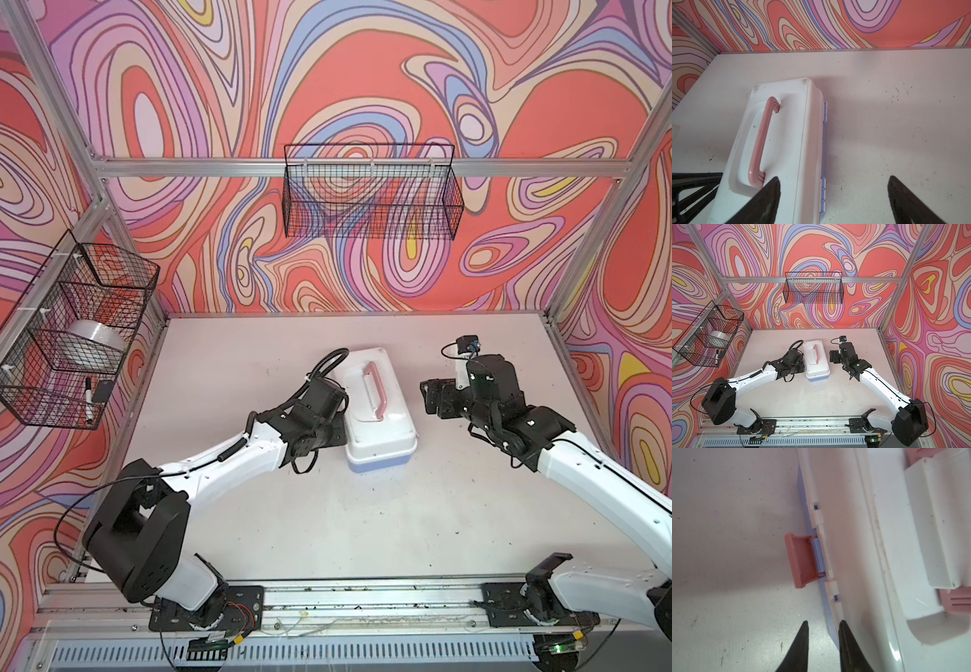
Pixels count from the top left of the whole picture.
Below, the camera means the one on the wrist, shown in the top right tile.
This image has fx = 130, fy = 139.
1. what's the side-to-side gap from the fingers to the pink handle near 760,143
Give it in mm. A rough figure will do.
111 mm left
2. How far is the pink handle near 760,143 in front of your fingers, counting only the direction they point in mm? A rough figure will do.
98 mm
